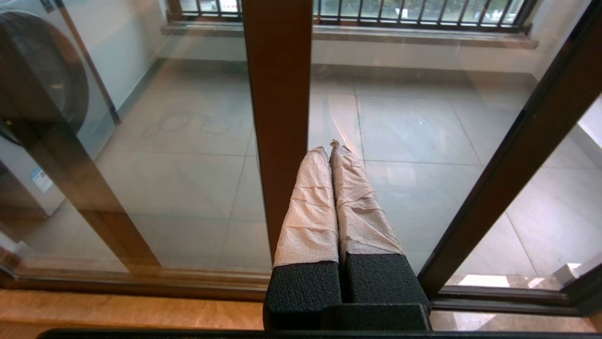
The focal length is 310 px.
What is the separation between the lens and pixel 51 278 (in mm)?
1075

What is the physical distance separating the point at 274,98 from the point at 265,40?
0.253 ft

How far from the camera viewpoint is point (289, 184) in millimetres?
533

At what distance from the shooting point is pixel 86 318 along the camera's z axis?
104.8cm

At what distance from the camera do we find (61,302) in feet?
3.527

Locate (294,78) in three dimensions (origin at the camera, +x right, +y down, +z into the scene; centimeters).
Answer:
(-1.0, -12.0, 38.0)

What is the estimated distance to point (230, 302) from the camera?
110.2 centimetres

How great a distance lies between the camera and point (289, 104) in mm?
408

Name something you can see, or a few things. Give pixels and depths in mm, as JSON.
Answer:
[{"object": "brown stile", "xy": [277, 94], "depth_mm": 400}, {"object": "floor track", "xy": [141, 278], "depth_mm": 1089}]

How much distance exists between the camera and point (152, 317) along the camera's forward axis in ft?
3.473

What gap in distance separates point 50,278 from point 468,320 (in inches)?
59.25

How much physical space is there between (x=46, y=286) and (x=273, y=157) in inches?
44.56

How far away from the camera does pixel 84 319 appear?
1.042 meters

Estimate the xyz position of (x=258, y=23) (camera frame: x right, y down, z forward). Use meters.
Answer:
(-0.048, -0.168, 0.336)
